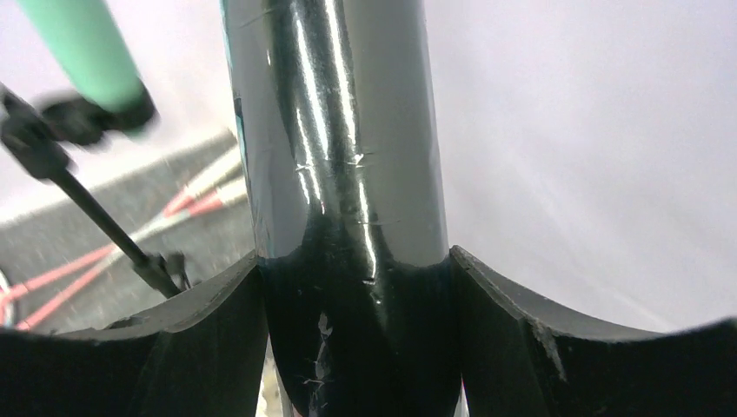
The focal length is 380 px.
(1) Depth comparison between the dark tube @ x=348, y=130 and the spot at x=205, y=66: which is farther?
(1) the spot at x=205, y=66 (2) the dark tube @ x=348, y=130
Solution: (1)
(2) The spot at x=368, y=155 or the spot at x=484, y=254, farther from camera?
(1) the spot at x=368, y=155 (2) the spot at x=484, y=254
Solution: (2)
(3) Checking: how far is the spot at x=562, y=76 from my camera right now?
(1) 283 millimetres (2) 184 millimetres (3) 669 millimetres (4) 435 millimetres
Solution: (2)
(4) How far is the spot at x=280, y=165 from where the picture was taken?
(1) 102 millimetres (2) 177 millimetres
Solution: (1)
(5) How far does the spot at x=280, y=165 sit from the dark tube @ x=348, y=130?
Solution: 21 millimetres.
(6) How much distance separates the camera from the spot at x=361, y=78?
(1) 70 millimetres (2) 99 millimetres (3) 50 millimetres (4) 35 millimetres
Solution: (2)
